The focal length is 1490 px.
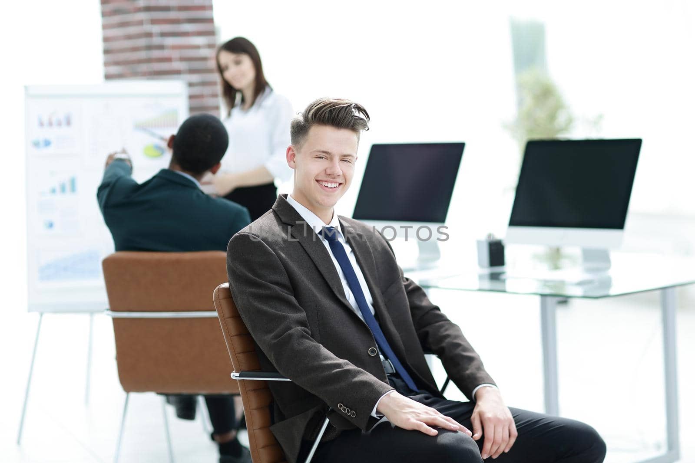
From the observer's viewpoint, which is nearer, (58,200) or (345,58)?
(58,200)

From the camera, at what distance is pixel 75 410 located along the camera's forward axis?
7.70 m

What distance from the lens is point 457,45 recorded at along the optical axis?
13164 millimetres

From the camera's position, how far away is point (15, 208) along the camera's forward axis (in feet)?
38.3

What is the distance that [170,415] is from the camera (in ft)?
24.8

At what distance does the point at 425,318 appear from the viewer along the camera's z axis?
405 centimetres

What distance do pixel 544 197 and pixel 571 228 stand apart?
0.93 feet

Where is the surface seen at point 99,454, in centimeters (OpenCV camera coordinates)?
(-108, 97, 647)

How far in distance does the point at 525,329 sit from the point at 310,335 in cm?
748

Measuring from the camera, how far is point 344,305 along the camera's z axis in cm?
353

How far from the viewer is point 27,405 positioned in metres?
7.52

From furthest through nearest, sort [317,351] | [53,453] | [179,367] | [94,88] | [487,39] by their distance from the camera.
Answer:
1. [487,39]
2. [94,88]
3. [53,453]
4. [179,367]
5. [317,351]

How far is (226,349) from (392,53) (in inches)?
305

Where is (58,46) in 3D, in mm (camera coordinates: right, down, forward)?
(-2128, -1364, 10977)

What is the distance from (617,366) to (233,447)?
331cm

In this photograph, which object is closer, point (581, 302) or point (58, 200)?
point (58, 200)

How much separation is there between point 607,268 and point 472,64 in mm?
7651

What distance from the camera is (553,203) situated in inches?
243

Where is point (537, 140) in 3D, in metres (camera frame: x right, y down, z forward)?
(0.80, -0.38, 6.26)

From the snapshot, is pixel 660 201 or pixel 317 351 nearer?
pixel 317 351

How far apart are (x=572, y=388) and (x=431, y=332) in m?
4.16

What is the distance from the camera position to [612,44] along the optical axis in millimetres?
12242

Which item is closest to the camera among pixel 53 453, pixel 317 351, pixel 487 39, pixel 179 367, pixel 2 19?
pixel 317 351
